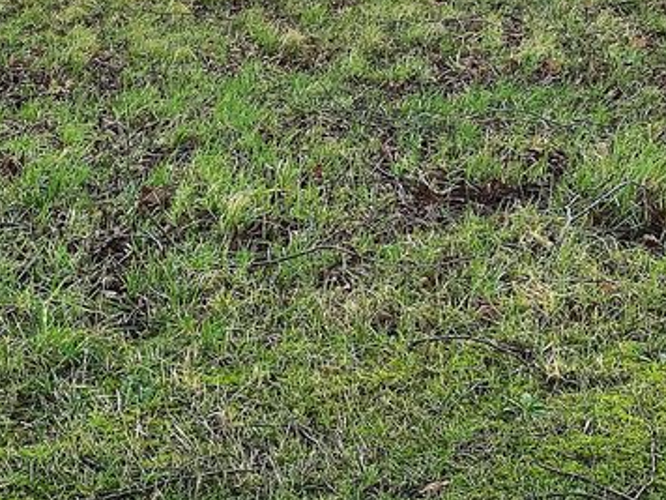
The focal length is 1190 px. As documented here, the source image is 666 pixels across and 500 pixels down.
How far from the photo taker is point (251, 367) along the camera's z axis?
174 inches

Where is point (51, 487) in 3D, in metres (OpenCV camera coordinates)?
(-0.93, 0.78, 3.89)

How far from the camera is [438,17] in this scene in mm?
7031

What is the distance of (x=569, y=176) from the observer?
18.4 feet

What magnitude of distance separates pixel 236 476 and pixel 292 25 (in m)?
3.53

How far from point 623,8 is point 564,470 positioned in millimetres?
3901

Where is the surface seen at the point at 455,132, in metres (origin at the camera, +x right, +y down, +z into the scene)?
(0.58, -0.58, 5.92)

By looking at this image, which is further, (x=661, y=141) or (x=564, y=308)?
(x=661, y=141)

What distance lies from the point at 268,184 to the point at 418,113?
1055mm

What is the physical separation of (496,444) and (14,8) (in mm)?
4160

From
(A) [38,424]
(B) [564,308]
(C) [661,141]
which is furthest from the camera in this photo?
(C) [661,141]

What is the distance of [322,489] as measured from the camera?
403 centimetres

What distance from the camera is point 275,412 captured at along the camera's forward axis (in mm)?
4263

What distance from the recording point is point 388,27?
272 inches

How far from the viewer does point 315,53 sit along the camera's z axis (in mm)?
6546

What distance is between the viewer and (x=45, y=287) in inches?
184

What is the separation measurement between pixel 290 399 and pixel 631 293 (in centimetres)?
153

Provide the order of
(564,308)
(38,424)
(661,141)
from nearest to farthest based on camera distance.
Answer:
(38,424), (564,308), (661,141)

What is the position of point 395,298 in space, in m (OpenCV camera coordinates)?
(0.24, 0.19, 4.80)

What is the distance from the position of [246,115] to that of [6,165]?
1224 millimetres

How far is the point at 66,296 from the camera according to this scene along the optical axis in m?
4.62

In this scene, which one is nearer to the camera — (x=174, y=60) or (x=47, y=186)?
(x=47, y=186)

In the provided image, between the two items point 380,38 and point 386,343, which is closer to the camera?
point 386,343
